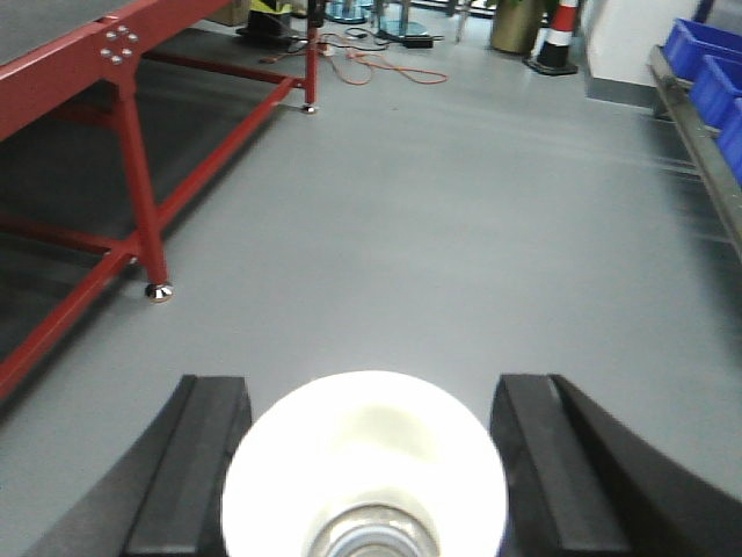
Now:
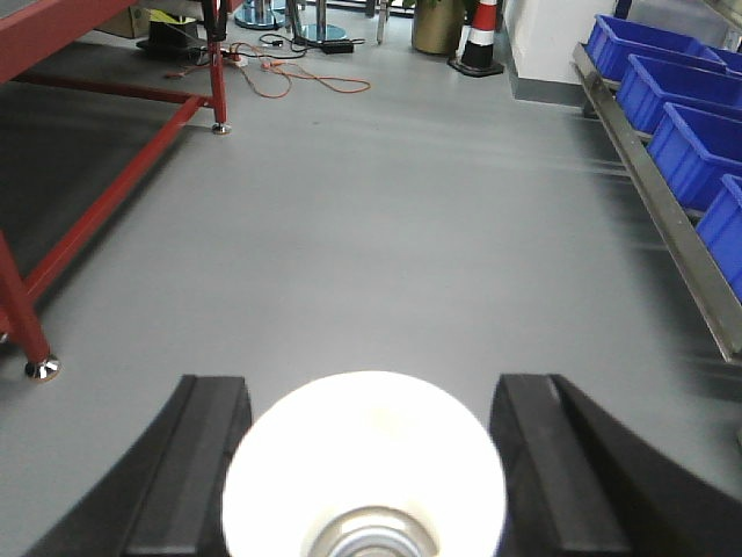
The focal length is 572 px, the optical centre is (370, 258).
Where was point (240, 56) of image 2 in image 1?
[328, 46]
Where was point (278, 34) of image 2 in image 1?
[363, 28]
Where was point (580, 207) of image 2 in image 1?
[644, 199]
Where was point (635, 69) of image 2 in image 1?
[710, 68]
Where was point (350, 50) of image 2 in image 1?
[430, 45]
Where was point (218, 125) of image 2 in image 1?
[307, 106]
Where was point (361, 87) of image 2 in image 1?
[438, 79]
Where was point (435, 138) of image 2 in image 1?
[507, 129]
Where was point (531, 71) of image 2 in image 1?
[606, 71]
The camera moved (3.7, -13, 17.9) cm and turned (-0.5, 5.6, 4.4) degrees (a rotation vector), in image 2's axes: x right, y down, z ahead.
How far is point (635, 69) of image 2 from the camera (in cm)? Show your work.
In image 1: (710, 68)
Lens distortion: small
Without the rotation = (710, 68) rotated by (0.5, -5.6, -4.4) degrees = (625, 50)
Shift in y = 50 − 69 = -19 px
Pixels from centre = 50 − 258 = -208 px
Depth = (focal length × move down − pixels from centre × move ahead) ÷ shift = (572 × (-13) − (-208) × 17.9) ÷ (-19) = (-7436 − (-3723.2)) ÷ (-19) = -3712.8 ÷ (-19) = 195.4 cm
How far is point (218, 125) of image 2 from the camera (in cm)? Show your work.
In image 1: (307, 106)
Lens distortion: small
Without the rotation = (307, 106) rotated by (0.5, -5.6, -4.4) degrees = (237, 106)
Shift in x = 237 − 218 = 19 px
Pixels from centre = 237 − 370 = -133 px
Depth = (focal length × move right − pixels from centre × move ahead) ÷ shift = (572 × 3.7 − (-133) × 17.9) ÷ 19 = (2116.4 − (-2380.7)) ÷ 19 = 4497.1 ÷ 19 = 236.7 cm
